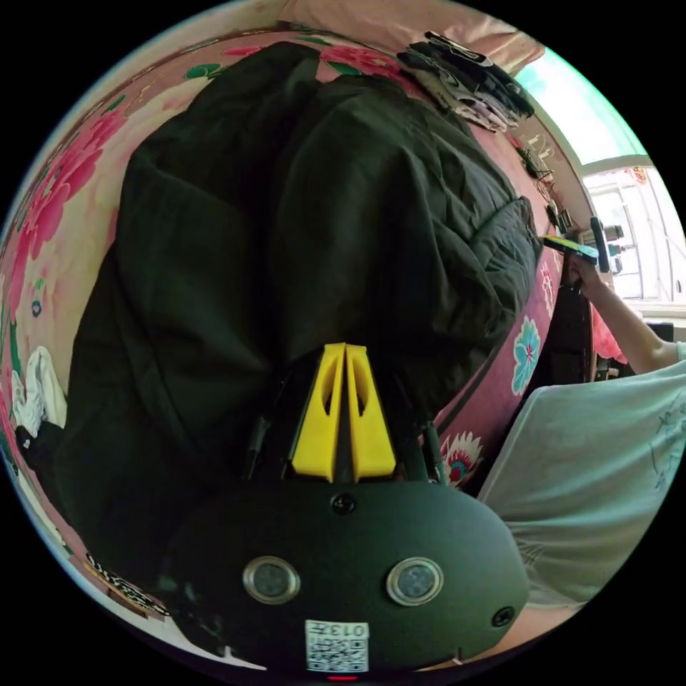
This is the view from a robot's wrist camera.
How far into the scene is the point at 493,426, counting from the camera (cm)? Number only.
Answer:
30.9
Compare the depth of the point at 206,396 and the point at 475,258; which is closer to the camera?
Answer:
point at 206,396
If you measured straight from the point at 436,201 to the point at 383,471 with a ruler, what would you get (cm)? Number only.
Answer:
28.9
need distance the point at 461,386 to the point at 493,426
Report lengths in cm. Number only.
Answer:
20.1
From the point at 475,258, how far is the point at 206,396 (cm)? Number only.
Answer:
27.4
